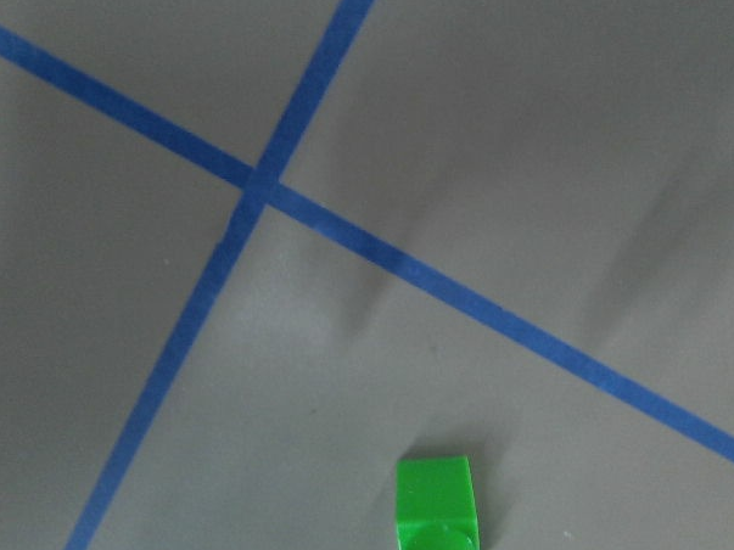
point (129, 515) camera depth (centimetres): 27.4
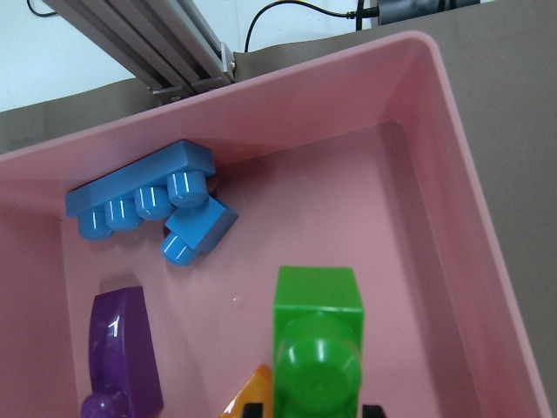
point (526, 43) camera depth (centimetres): 29.3
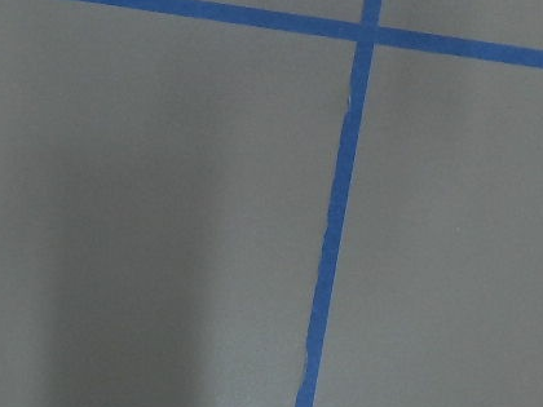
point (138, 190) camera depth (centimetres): 34.1
